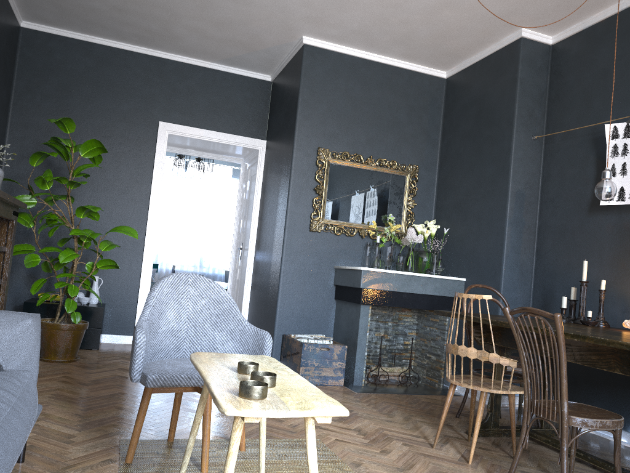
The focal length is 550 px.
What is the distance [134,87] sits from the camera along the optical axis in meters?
5.55

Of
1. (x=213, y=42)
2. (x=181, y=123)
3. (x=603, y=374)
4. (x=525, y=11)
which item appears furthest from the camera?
(x=181, y=123)

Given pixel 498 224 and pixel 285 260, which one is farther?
pixel 285 260

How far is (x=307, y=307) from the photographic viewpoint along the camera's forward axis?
492 centimetres

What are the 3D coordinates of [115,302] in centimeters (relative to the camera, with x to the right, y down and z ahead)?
(-199, 57, 545)

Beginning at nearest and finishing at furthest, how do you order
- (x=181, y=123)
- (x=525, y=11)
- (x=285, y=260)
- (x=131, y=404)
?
(x=131, y=404), (x=525, y=11), (x=285, y=260), (x=181, y=123)

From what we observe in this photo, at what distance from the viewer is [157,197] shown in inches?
219

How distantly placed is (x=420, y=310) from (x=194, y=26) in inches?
132

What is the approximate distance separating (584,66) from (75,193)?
4.63 metres

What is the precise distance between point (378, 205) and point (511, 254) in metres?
1.34

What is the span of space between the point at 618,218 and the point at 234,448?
132 inches

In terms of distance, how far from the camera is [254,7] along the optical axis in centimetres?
448

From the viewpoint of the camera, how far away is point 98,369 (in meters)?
4.08

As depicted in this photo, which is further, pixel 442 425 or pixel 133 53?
pixel 133 53

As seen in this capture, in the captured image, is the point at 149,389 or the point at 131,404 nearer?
the point at 149,389

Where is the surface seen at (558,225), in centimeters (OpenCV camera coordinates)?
(188, -15, 421)

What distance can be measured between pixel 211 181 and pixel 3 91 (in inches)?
217

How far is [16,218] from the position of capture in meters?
3.93

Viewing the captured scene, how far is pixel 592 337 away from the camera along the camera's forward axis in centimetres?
227

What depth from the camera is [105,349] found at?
4998 mm

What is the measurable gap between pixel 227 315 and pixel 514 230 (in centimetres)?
266

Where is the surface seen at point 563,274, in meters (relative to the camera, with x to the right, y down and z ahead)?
(1.87, 0.22, 4.10)

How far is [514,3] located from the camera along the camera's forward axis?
402 cm
